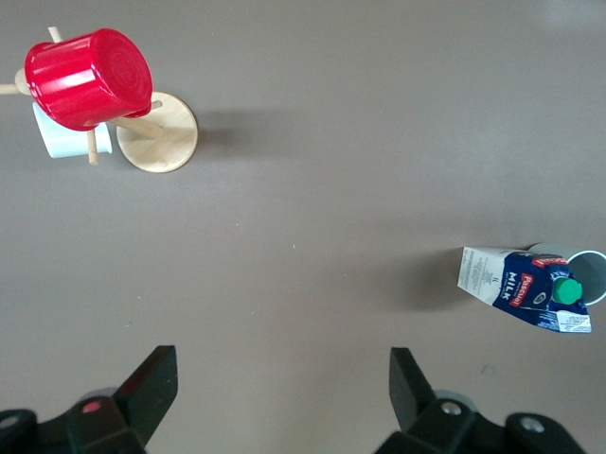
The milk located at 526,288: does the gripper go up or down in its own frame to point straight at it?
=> Down
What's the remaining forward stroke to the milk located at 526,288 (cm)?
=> Roughly 30.0 cm
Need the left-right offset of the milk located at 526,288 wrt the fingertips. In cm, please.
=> 29.3 cm right
